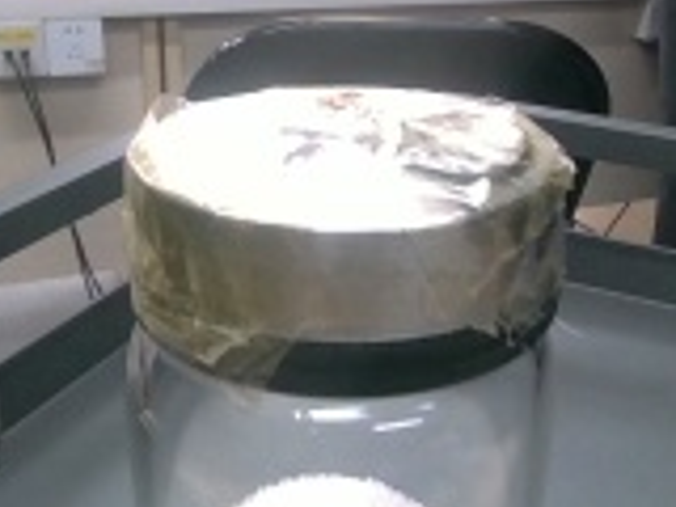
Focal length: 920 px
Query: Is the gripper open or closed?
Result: No gripper is visible
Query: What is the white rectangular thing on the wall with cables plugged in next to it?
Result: An electrical socket
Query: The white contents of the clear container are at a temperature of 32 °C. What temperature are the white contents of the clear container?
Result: The white contents are at 32 °C.
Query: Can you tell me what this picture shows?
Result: A clear glass jar with a foil-and-tape-covered lid and something white inside sits on a grey tray or cart, with a dark chair back and a wall socket behind it.
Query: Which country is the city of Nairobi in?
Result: Nairobi is in Kenya.
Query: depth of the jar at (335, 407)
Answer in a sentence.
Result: The camera is 108 mm from the jar at (335, 407).
